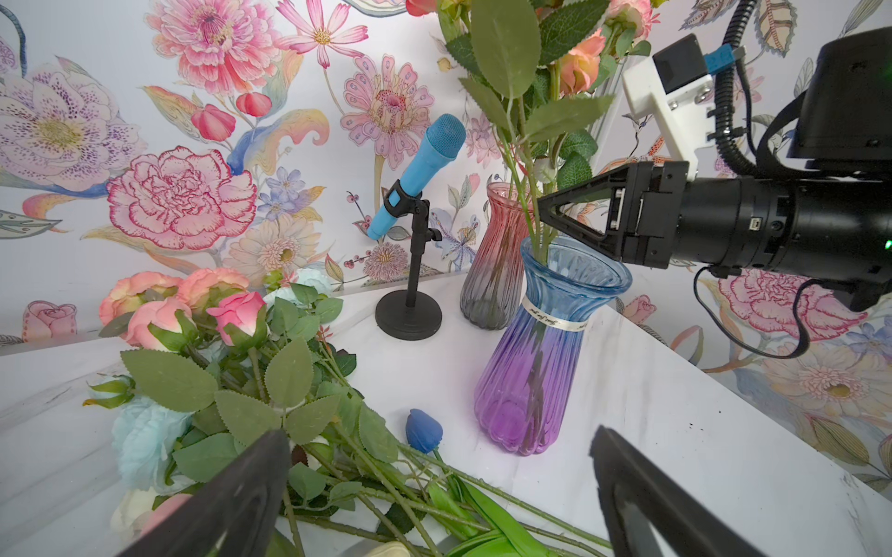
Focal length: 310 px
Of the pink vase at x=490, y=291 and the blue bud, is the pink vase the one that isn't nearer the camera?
yes
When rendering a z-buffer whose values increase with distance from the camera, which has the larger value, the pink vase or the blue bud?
the pink vase
